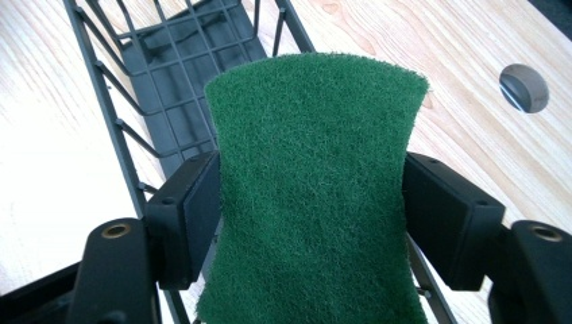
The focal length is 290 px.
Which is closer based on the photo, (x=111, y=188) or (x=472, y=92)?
(x=111, y=188)

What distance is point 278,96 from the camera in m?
0.090

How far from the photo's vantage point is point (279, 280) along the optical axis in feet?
0.266

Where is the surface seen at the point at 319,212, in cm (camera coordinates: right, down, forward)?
(1.0, 1.4, 8.4)

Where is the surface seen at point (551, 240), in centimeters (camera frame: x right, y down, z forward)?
(5.5, 1.6, 6.1)

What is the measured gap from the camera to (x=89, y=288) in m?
0.051

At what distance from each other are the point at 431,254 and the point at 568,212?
256 mm

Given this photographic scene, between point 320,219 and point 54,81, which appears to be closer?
point 320,219

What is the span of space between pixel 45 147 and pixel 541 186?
387 mm

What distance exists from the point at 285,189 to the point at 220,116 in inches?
1.23

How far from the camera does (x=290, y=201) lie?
85 millimetres

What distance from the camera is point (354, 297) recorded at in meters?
0.080

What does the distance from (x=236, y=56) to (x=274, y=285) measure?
179mm

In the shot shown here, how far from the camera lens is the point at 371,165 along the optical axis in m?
0.087

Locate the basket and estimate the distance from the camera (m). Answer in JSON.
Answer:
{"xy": [167, 74], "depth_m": 0.212}

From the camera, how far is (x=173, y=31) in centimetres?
21.7

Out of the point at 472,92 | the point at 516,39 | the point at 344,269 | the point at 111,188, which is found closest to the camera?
the point at 344,269

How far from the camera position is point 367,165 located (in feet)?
0.285
